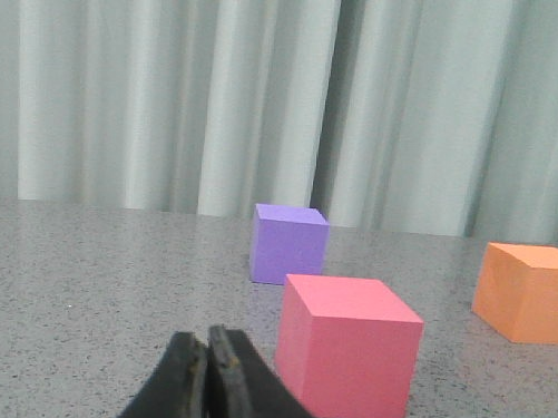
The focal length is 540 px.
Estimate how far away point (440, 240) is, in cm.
70.6
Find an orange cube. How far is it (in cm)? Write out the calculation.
Location: (520, 293)
Edges: (515, 341), (520, 244)
Size in the image = sqrt((520 - 515)^2 + (341 - 244)^2) = 97 px
Actual size: about 8.0 cm
Depth = focal length * actual size / size in the image = 540 * 8.0 / 97 = 44.5 cm
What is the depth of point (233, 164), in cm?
70.8
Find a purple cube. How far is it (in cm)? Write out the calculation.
Location: (290, 243)
Edges: (252, 242), (325, 249)
Size in the image = sqrt((325 - 252)^2 + (249 - 242)^2) = 73 px
Actual size: about 6.5 cm
Depth = focal length * actual size / size in the image = 540 * 6.5 / 73 = 48.1 cm
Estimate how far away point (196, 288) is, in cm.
46.4
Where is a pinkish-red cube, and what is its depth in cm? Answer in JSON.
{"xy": [346, 346], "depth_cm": 28.6}
